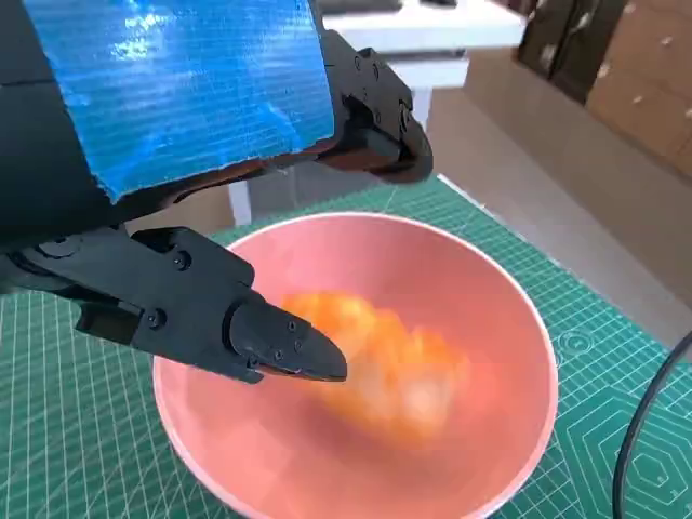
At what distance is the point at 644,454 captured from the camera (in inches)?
10.45

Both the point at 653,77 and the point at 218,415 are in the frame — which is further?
the point at 653,77

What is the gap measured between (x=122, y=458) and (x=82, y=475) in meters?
0.022

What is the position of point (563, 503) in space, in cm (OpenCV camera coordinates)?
(12.7, 14.0, 24.3)

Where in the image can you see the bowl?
(524, 323)

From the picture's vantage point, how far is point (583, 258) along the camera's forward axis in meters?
1.544

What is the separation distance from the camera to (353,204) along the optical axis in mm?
465

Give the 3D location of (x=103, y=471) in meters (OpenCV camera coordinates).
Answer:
(-0.144, 0.125, 0.250)

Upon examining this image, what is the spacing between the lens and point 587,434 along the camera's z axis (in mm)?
275

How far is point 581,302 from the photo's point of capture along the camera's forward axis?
0.366 metres

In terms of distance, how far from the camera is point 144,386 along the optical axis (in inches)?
11.58

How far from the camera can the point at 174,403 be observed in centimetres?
18.0

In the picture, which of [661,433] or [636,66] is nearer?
[661,433]

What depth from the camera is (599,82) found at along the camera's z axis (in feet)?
7.608

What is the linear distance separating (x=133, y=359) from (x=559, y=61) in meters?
2.965

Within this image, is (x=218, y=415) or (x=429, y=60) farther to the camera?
(x=429, y=60)

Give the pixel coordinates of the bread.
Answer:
[396, 367]

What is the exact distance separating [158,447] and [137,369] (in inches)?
2.57
